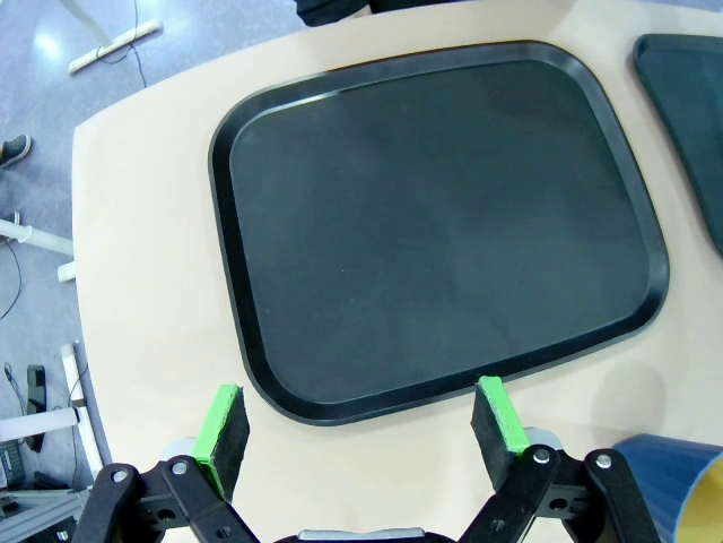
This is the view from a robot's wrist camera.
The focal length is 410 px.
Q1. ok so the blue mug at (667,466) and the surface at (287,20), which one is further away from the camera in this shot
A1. The surface at (287,20)

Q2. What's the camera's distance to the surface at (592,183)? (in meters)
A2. Roughly 0.295 meters

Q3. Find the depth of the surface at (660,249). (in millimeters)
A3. Roughly 275 millimeters

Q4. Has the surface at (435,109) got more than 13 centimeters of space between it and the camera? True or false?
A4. True

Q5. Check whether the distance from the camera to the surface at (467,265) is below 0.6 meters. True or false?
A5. True

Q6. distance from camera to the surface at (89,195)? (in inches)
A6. Roughly 12.7 inches

